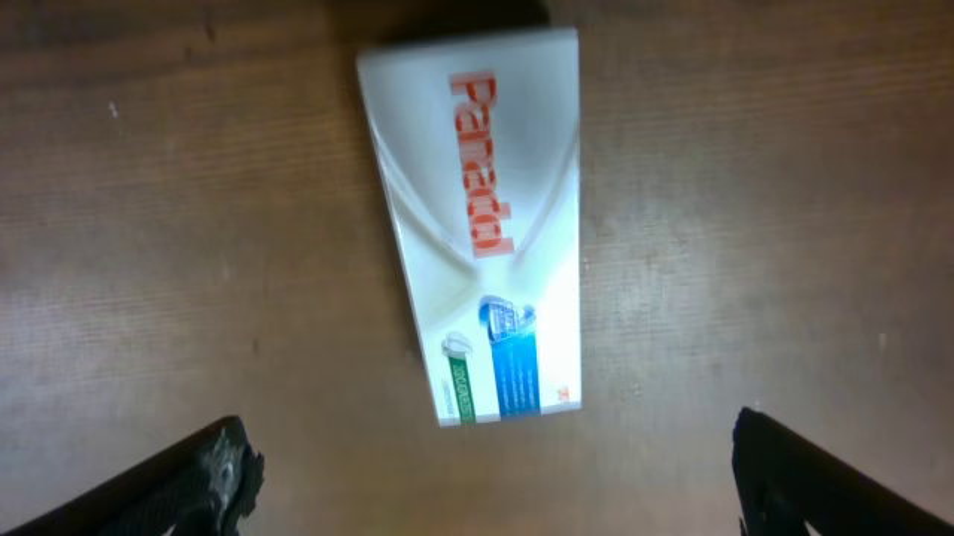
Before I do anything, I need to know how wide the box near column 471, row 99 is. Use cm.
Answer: 5.0 centimeters.
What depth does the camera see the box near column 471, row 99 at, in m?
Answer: 0.115 meters.
